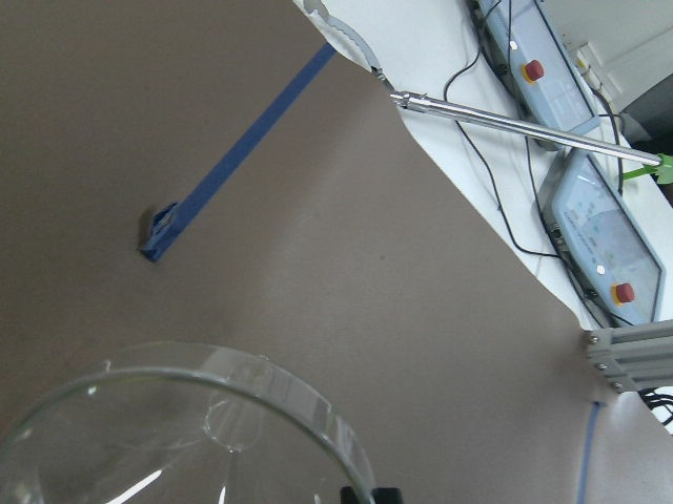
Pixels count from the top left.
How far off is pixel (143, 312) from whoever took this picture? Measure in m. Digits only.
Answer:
0.235
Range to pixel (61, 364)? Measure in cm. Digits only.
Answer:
20.9
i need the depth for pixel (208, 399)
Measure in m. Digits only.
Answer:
0.224
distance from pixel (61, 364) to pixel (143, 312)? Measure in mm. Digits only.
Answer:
41
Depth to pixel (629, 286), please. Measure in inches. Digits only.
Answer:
28.3
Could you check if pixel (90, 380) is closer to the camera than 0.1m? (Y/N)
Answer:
N
